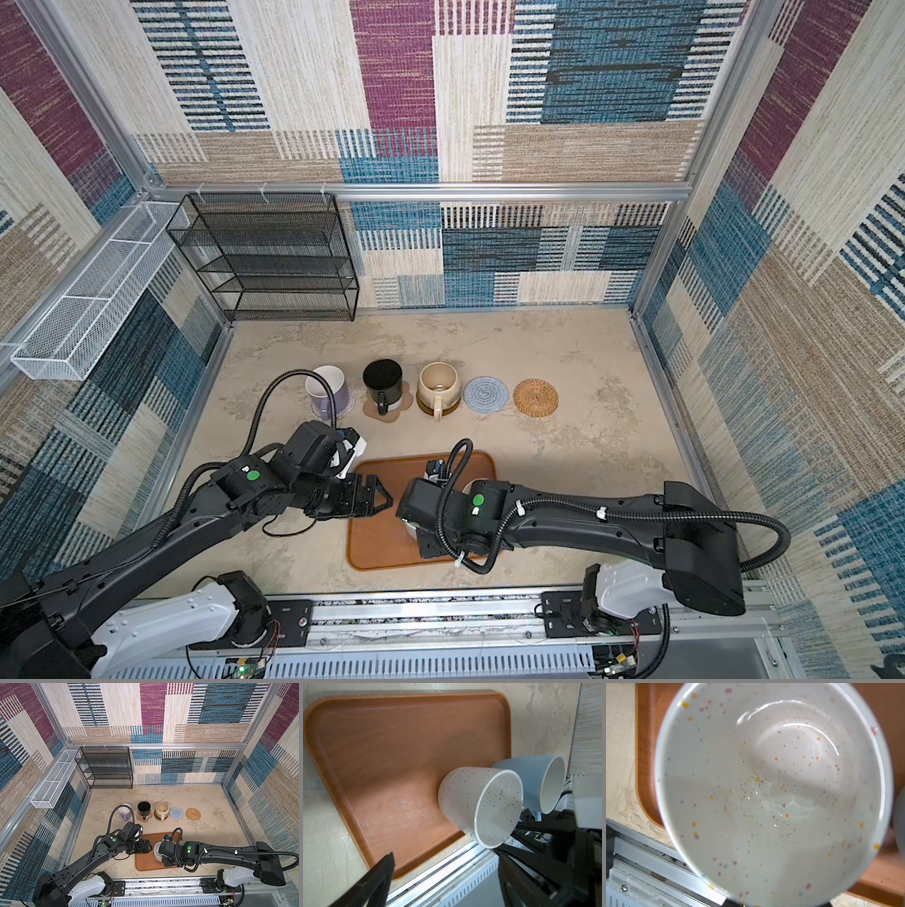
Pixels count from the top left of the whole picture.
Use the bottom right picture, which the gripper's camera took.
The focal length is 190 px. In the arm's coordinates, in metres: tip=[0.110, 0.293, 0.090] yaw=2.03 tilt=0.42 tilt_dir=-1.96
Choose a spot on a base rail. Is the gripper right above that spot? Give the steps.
Base rail: at (652, 856)
Spot straight below the gripper: (798, 837)
Error right in the image ≈ -0.176 m
Error up in the image ≈ -0.044 m
Image right, in the arm's axes = (cos(yaw), sin(yaw)) = (cos(2.03), sin(2.03)) = (-0.443, 0.896)
Image up, in the arm's axes = (-sin(yaw), cos(yaw)) = (-0.896, -0.443)
Move = error right × image right + error up × image up = -0.176 × (-0.443, 0.896) + (-0.044) × (-0.896, -0.443) = (0.117, -0.138) m
Target = tip + move = (0.110, 0.293) + (0.117, -0.138) = (0.227, 0.155) m
Distance to move = √(0.117² + (-0.138)²) = 0.181 m
Lined up (within 0.02 m)? 0.181 ≥ 0.02, so no
